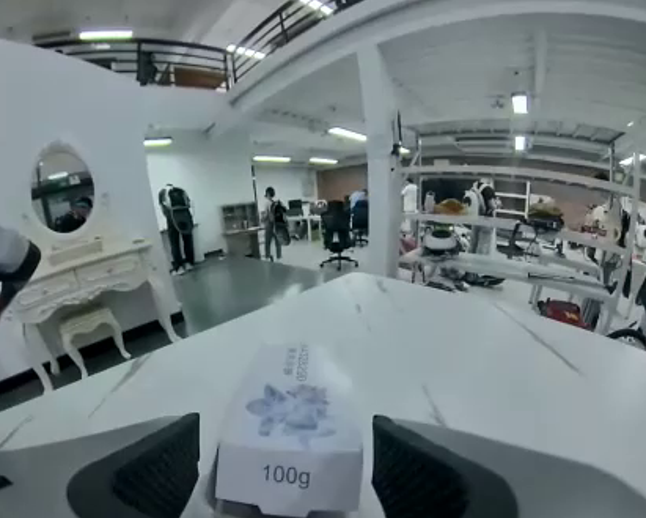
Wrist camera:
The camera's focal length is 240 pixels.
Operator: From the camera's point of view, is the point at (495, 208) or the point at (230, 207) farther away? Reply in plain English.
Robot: It's the point at (230, 207).
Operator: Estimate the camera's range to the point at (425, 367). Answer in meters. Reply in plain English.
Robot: Around 0.19m.
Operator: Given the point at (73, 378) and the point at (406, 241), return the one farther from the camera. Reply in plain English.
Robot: That's the point at (406, 241).
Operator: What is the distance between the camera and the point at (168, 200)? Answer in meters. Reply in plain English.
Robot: Approximately 3.25m.
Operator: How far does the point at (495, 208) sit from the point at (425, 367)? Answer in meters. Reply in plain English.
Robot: Close to 4.12m.
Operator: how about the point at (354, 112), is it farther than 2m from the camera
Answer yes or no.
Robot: Yes.
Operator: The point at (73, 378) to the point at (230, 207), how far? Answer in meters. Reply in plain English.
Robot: Straight line: 4.30m.
